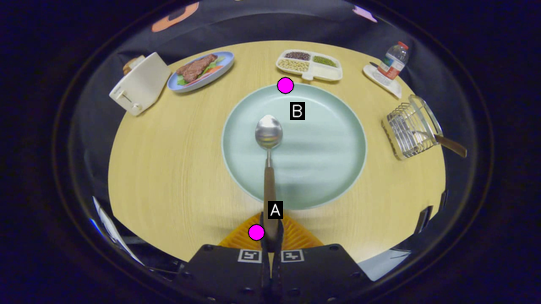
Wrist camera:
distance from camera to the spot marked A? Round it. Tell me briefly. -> Roughly 4in from the viewpoint.
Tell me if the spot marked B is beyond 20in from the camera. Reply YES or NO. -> NO
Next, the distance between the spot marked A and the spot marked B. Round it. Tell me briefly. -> ~10in
